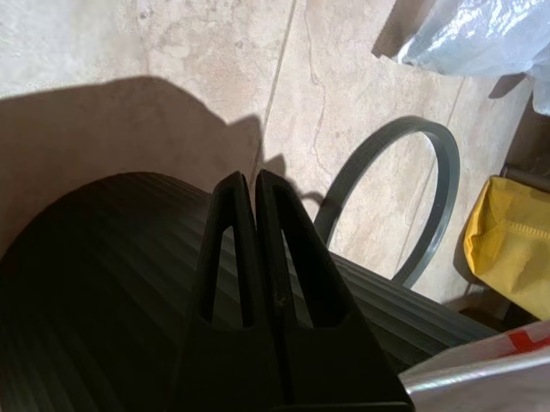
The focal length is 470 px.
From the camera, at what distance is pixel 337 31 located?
40.0 cm

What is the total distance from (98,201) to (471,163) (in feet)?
1.793

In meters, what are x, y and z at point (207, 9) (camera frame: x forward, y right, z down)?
(0.306, -0.045, -0.131)

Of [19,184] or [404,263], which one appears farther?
[404,263]

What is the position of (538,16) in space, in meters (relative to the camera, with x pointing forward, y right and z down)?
(0.468, 0.241, -0.176)

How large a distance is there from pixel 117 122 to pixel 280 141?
5.98 inches

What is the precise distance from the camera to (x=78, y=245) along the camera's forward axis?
9.66 inches

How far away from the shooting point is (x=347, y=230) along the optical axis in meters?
0.527

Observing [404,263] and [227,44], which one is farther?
[404,263]

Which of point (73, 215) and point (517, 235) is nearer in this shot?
point (73, 215)

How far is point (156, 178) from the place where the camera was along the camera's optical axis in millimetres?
311

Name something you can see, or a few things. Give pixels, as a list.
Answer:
- grey ring [396, 195]
- bin [94, 302]

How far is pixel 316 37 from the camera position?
1.264ft

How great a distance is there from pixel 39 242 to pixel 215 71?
6.56 inches

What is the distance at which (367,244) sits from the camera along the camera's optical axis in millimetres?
567

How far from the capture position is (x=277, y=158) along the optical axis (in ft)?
1.335

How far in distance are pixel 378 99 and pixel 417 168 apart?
139mm

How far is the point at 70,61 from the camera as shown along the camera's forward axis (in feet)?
0.839
